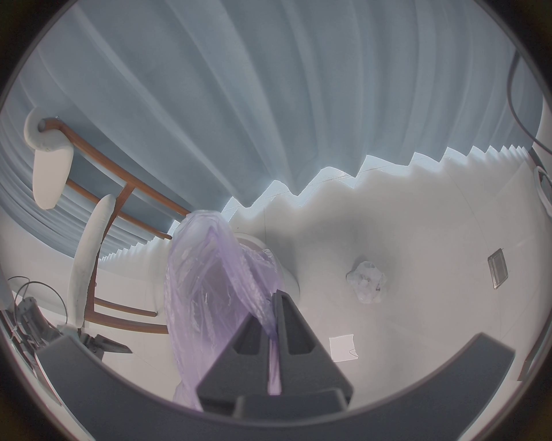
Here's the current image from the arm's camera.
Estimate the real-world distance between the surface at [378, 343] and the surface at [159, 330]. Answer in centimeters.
61.4 centimetres
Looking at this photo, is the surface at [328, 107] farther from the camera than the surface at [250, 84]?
Yes
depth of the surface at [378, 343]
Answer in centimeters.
26.2 centimetres
